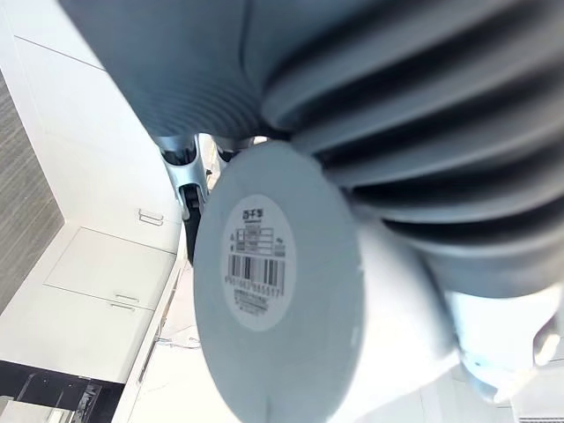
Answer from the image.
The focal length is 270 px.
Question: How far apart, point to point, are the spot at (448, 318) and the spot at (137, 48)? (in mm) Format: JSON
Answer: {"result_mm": 103}

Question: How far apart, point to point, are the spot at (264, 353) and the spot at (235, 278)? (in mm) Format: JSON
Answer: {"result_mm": 25}

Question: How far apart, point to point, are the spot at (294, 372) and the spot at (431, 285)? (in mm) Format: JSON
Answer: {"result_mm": 42}

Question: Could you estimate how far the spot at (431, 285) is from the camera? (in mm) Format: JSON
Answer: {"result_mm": 68}

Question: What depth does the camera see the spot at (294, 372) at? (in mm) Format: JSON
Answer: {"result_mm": 71}

